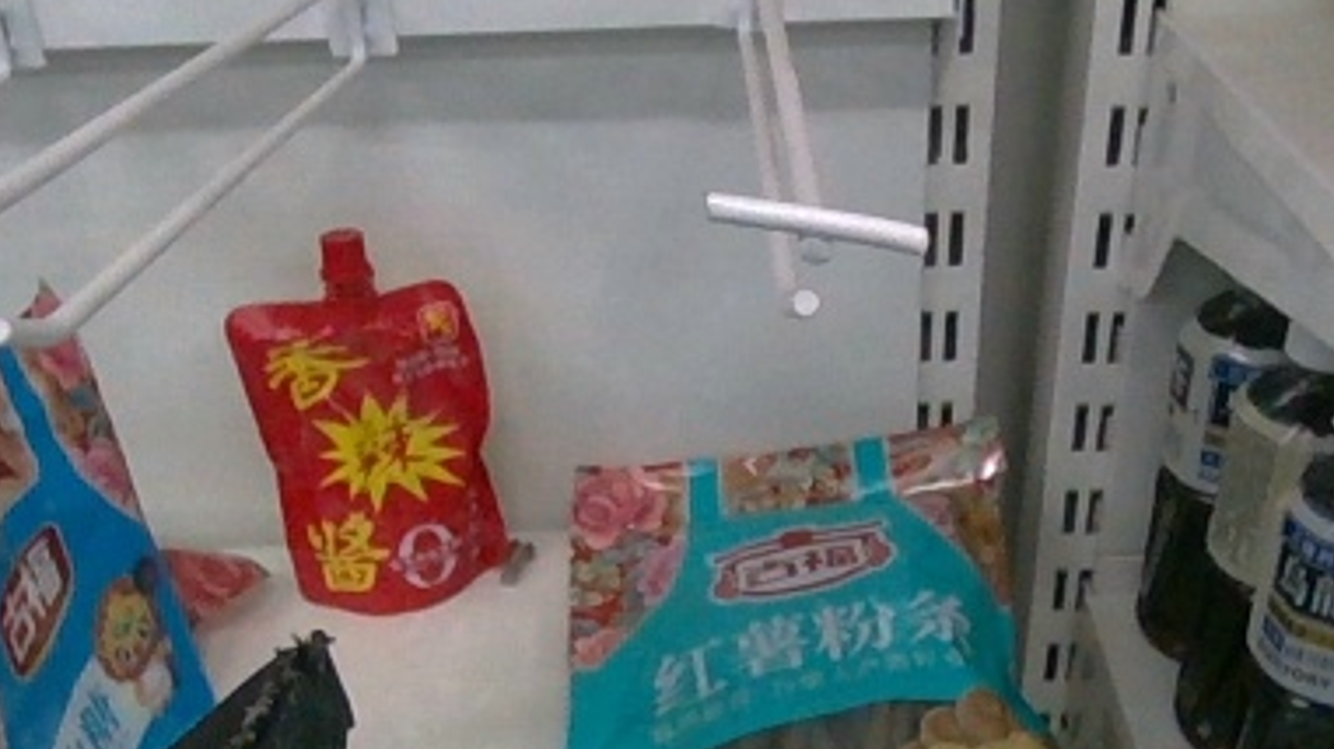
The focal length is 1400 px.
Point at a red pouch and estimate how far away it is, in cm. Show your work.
Location: (372, 397)
Edge pixels: (267, 450), (486, 388)
Size in pixels = sqrt((486 - 267)^2 + (450 - 388)^2) = 228 px
Real size ≈ 9.4 cm
Depth = focal length * real size / size in pixels = 1400 * 9.4 / 228 = 57.7 cm
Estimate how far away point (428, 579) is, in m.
0.622
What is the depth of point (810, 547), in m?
0.592
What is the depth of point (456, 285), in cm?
60.9
